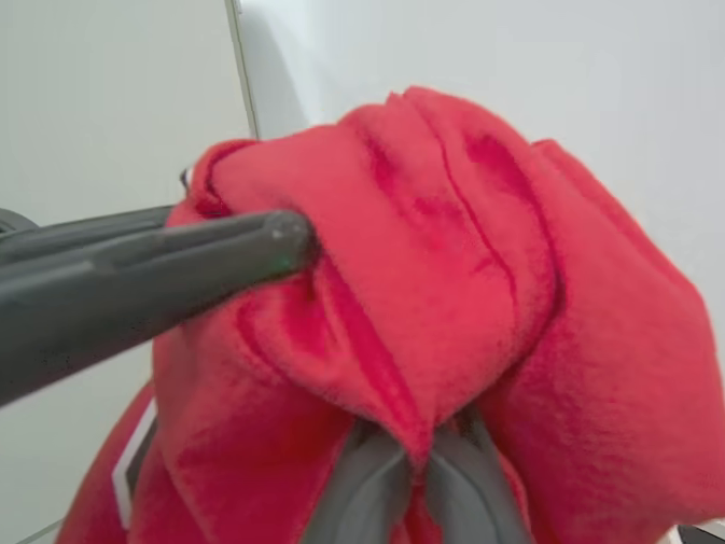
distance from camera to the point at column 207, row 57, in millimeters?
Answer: 749 millimeters
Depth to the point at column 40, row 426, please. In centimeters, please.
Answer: 67.6 centimeters
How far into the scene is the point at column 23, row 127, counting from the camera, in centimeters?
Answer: 62.9 centimeters
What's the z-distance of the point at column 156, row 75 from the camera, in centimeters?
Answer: 71.1 centimeters
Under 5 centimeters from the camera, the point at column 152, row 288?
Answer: No
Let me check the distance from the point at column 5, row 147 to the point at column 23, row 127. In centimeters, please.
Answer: 2.8 centimeters
